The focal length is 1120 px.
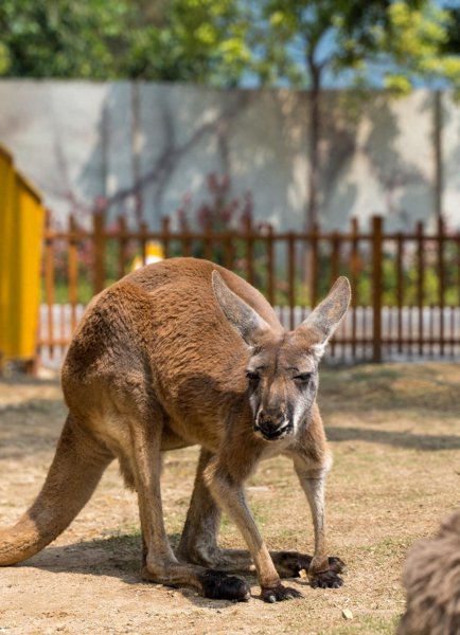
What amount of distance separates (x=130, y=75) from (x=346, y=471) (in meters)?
19.6

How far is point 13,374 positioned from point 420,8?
798 cm

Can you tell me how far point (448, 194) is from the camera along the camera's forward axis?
20922 millimetres

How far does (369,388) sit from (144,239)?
3562mm

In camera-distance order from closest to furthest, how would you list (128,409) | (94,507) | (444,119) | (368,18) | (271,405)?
1. (271,405)
2. (128,409)
3. (94,507)
4. (368,18)
5. (444,119)

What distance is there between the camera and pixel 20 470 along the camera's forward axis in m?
7.10

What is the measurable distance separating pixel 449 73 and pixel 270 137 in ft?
13.2

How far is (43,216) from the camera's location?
1202 centimetres

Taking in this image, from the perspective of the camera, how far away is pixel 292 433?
4148 millimetres

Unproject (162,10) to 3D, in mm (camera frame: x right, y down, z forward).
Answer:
(-1735, -7937, 28891)

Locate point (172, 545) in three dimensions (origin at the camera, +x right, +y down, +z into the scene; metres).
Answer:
(-0.28, 1.10, 5.39)

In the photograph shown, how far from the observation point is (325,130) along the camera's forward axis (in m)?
20.8

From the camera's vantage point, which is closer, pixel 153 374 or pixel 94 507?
pixel 153 374

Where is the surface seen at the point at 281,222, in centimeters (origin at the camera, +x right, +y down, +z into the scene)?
(93, -172, 2038)

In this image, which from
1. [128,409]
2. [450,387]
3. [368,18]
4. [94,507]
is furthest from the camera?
[368,18]

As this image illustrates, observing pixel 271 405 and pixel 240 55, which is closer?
pixel 271 405

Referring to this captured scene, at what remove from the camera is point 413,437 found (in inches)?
291

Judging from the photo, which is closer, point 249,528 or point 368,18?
point 249,528

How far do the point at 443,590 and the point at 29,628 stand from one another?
6.21 feet

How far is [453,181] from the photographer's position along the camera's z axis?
20906mm

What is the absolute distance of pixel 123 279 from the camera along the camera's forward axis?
518 centimetres

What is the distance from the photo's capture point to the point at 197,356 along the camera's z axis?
4.84 meters

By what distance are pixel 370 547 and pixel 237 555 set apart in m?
0.62
